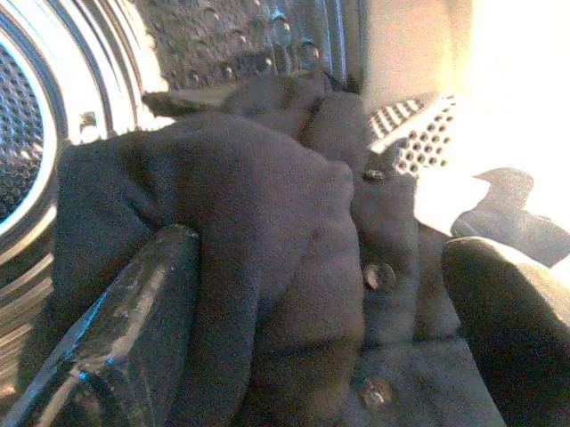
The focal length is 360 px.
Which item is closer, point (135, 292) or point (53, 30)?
point (135, 292)

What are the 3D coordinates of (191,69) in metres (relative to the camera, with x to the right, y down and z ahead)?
(-0.127, -0.189, 0.478)

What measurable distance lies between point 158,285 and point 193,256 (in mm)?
16

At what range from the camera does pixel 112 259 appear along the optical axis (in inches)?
3.87

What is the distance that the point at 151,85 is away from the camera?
1.642ft

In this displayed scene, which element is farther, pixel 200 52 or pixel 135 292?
pixel 200 52

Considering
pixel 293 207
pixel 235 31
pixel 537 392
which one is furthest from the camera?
pixel 235 31

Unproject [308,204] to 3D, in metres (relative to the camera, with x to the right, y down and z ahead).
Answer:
(0.006, -0.002, 0.102)

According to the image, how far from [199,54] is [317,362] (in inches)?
17.91

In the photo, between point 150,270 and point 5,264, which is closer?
point 150,270

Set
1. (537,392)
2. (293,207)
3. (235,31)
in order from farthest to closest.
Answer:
1. (235,31)
2. (293,207)
3. (537,392)

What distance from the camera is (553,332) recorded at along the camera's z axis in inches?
2.49

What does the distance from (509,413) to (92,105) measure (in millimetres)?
564

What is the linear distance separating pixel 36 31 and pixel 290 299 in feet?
1.80

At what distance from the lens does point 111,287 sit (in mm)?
68

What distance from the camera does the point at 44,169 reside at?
1.647 feet

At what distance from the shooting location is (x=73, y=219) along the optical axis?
10.2cm

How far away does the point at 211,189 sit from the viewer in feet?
0.30

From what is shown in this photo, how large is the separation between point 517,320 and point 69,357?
0.08 m

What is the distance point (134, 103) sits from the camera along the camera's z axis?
51.1cm

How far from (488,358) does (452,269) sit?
0.02m

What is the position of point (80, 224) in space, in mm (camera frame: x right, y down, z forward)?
(-58, 3, 101)

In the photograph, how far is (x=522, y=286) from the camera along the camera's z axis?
71mm
